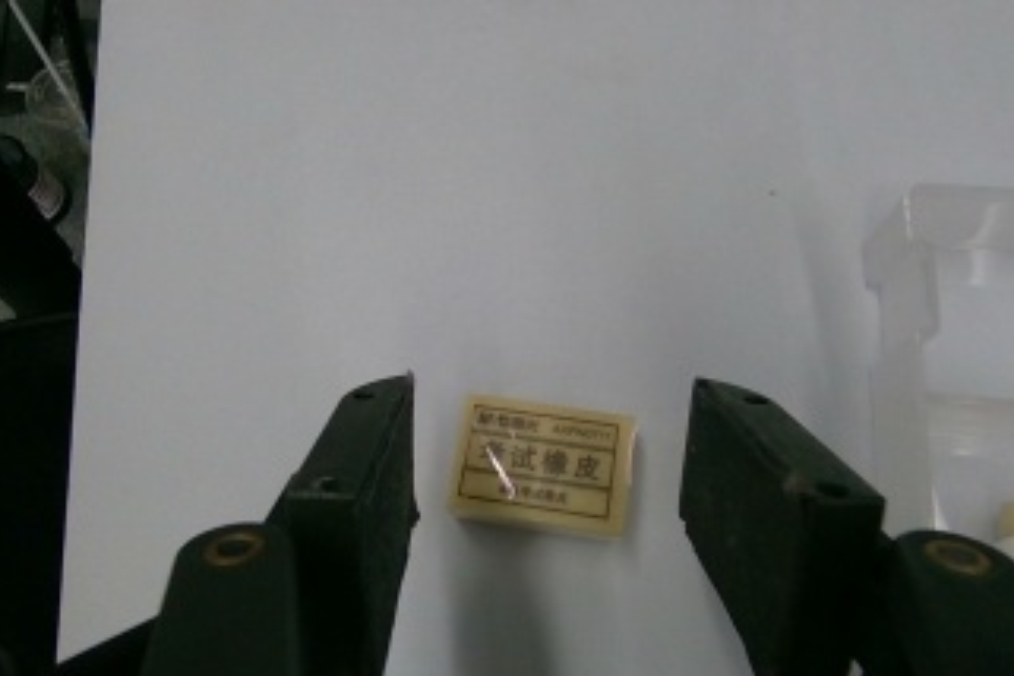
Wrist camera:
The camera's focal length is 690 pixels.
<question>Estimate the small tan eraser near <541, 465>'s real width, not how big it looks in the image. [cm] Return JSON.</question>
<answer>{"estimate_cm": 2.2}</answer>
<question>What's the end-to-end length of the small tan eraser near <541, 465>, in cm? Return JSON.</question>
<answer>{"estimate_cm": 3.2}</answer>
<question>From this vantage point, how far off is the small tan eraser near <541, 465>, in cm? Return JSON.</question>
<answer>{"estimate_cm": 12.6}</answer>
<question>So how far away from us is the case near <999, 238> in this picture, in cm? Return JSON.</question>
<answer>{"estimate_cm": 14.5}</answer>
